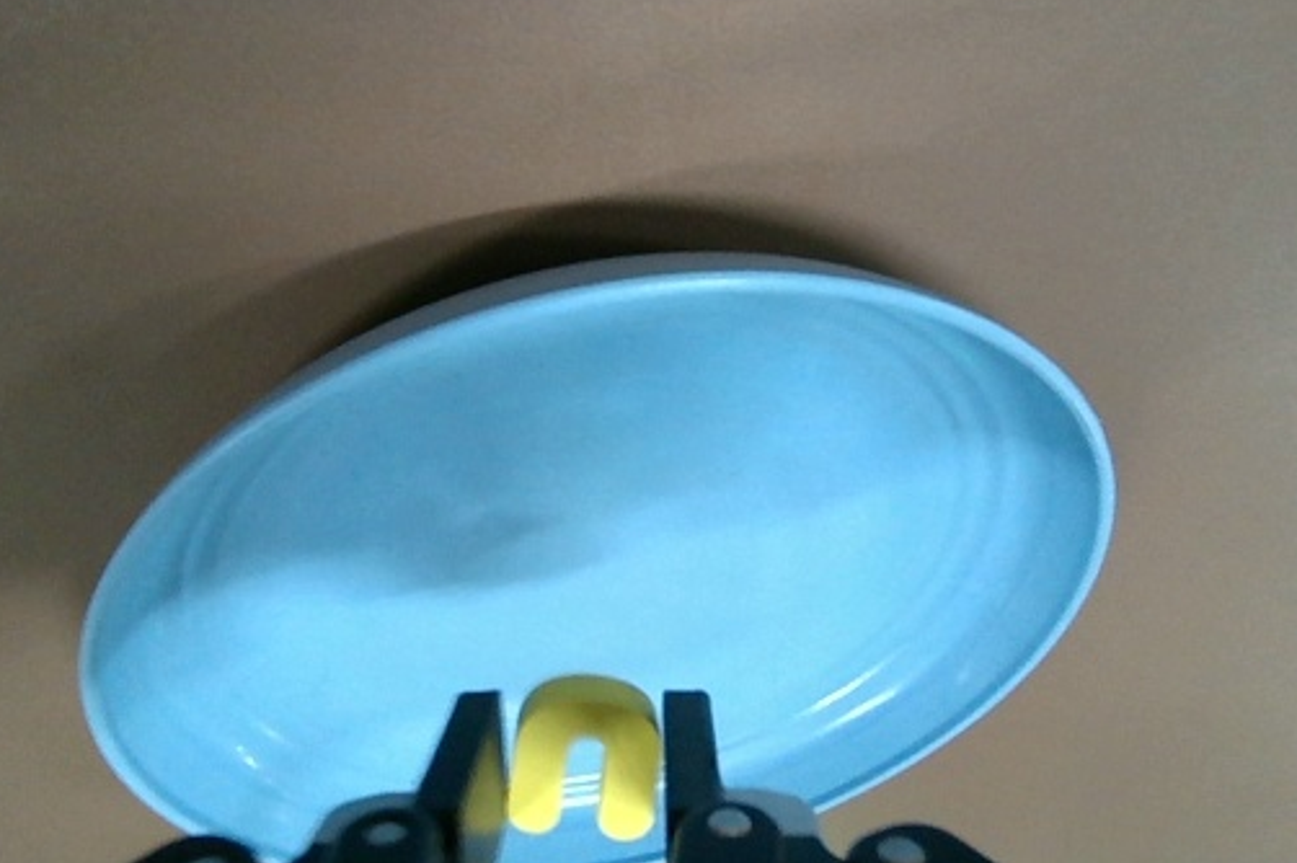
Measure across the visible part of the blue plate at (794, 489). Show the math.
Physical size ~ 17.5 cm
Edges: (97, 594), (1113, 493)
Apparent size = sqrt((1113 - 97)**2 + (594 - 493)**2) = 1021 px
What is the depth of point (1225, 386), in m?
0.216
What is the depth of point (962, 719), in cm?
24.1
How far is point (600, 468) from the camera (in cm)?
18.6
